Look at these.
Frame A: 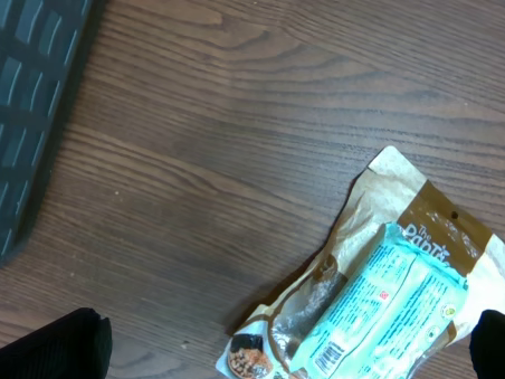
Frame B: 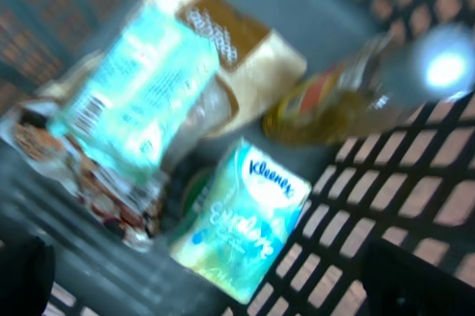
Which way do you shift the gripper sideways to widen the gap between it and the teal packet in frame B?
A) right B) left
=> A
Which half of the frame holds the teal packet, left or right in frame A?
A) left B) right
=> B
